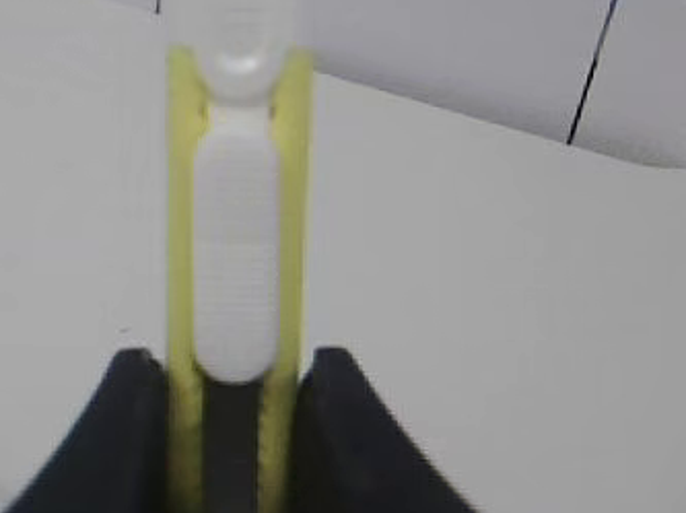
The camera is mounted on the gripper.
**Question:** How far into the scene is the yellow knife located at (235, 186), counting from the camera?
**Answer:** approximately 9.9cm

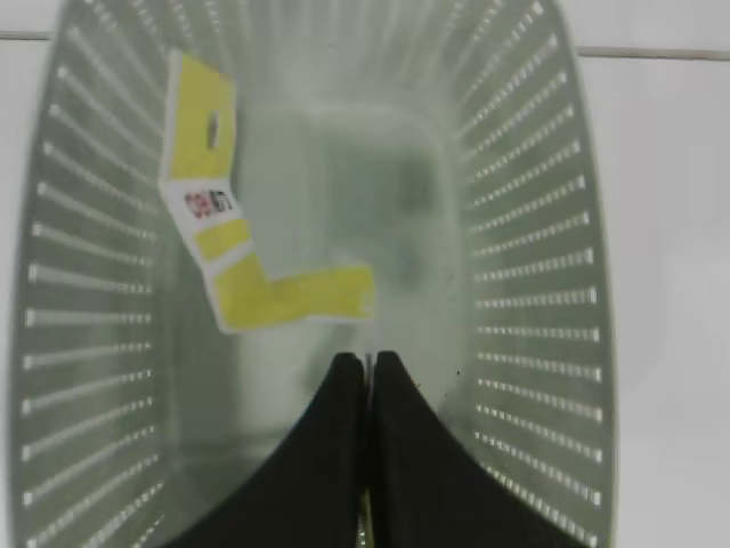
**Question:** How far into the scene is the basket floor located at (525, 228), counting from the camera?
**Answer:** approximately 19.5cm

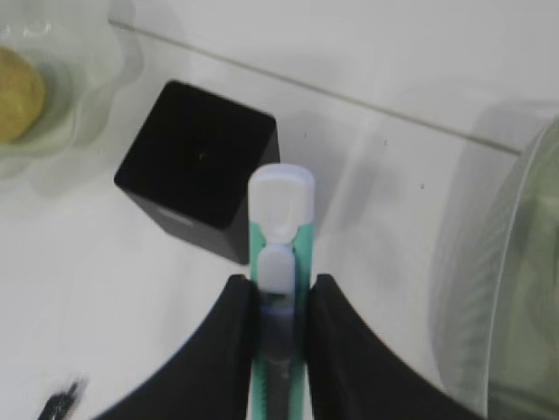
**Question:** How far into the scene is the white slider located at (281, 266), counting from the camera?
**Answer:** approximately 10.3cm

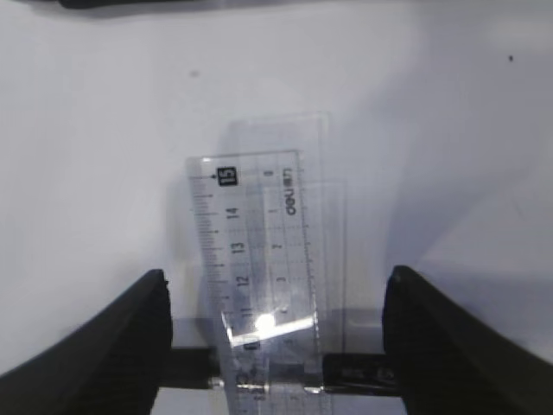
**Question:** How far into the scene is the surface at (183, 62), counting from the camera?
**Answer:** approximately 12.2cm

